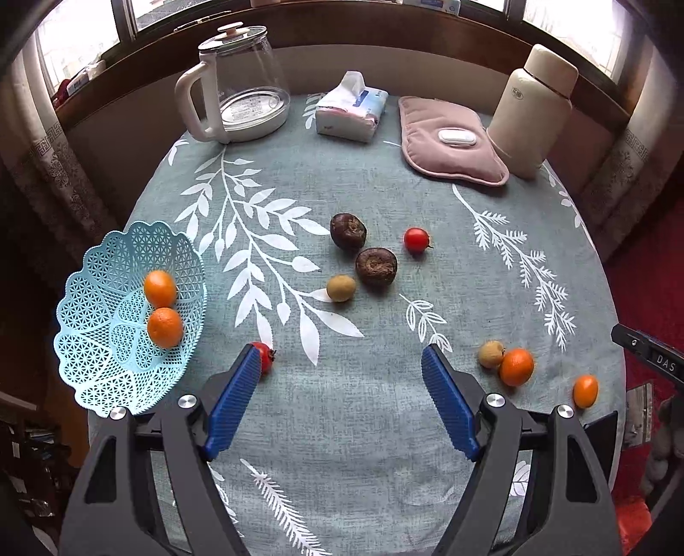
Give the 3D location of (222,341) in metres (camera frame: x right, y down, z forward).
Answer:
(-0.116, 0.061, 0.239)

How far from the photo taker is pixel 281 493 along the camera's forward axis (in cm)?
17.7

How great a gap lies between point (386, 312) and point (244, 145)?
13.86 inches

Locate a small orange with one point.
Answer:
[585, 390]

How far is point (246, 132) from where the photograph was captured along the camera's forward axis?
36.5 cm

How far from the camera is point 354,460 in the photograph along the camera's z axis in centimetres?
19.2

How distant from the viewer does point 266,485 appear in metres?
0.18

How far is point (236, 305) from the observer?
0.26 metres

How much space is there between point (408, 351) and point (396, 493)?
0.14 metres

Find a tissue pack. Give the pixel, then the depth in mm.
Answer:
(353, 112), 337 mm

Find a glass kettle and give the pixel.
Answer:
(244, 85)

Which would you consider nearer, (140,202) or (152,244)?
(152,244)

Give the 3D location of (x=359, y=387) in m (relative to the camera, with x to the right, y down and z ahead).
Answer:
(0.018, 0.096, 0.222)

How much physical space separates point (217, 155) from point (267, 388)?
35.8 cm

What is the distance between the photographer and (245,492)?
17.4 cm

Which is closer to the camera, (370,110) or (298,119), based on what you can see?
(370,110)

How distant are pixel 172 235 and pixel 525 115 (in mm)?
521

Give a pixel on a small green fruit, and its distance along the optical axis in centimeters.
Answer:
[341, 288], 24.6 centimeters

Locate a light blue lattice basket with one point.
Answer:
(107, 377)

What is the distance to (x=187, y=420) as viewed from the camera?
0.06 meters

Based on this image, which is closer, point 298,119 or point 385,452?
point 385,452

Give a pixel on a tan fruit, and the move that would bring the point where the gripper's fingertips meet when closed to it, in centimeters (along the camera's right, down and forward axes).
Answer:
(492,353), offset (14.7, 3.6, 8.5)

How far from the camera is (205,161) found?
0.35 metres
